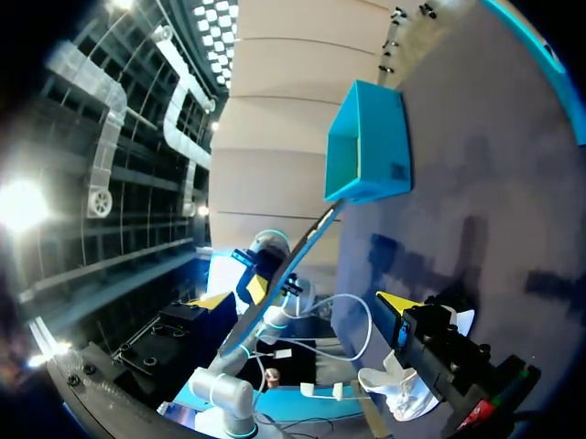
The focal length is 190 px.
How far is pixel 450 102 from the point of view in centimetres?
24.1

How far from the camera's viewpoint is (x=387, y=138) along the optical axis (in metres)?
0.40

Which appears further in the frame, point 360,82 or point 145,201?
point 145,201

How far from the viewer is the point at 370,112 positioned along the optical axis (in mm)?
395

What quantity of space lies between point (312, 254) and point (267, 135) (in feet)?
4.40

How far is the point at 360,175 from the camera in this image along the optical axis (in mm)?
390

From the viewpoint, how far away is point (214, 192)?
184.4 centimetres

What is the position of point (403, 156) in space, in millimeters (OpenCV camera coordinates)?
(236, -166, 404)

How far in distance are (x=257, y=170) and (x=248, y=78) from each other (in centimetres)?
118.1

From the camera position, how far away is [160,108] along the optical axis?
111.46 inches

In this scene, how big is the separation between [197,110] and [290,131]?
4.39 meters

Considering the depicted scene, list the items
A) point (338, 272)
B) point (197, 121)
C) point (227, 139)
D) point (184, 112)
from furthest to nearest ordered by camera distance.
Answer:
point (197, 121)
point (184, 112)
point (227, 139)
point (338, 272)

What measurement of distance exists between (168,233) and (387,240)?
5.77 metres

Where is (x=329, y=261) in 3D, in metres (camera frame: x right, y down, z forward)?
(0.261, 0.404, 2.136)

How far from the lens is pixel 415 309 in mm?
78

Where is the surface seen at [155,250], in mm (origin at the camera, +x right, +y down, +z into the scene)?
(-4001, 662, 3946)

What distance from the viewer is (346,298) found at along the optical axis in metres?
0.81

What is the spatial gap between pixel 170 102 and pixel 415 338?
5.02 metres

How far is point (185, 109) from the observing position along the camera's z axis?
3.64 meters

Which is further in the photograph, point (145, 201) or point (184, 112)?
point (184, 112)

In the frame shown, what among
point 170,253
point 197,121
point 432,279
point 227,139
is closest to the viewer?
point 432,279

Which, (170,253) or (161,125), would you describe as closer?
(161,125)

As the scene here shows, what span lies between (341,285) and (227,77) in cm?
563.3
